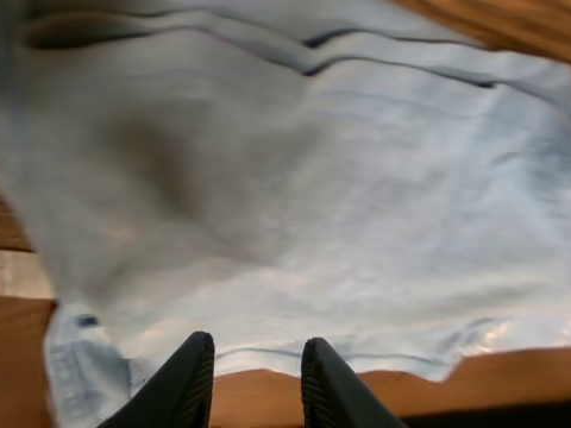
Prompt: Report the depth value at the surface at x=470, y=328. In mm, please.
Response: 225

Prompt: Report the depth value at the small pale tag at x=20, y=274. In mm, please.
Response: 134

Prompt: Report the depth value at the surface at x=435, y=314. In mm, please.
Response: 184

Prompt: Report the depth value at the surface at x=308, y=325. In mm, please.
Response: 163

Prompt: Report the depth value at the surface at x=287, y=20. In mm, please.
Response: 94

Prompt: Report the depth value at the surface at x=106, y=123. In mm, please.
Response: 100

